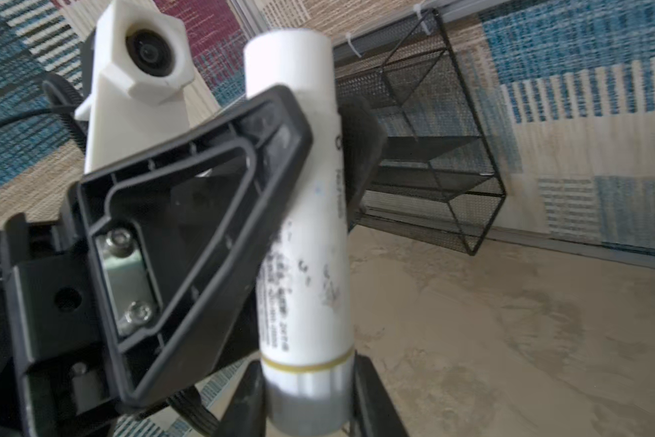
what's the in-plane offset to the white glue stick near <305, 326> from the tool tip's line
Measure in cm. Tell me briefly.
About 0.0 cm right and 2.6 cm up.
